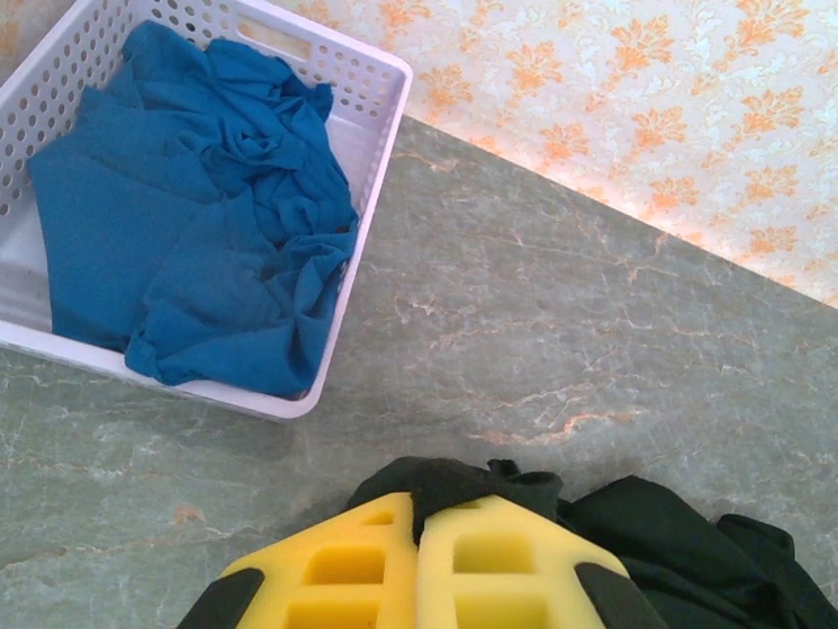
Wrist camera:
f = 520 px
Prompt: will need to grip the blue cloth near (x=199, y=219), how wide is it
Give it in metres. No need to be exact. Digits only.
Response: 0.24

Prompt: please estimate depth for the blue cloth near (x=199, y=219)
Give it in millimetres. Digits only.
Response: 378

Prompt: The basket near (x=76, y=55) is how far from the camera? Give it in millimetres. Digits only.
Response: 386

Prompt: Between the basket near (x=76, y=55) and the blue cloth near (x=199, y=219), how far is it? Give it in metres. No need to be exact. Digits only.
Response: 0.16

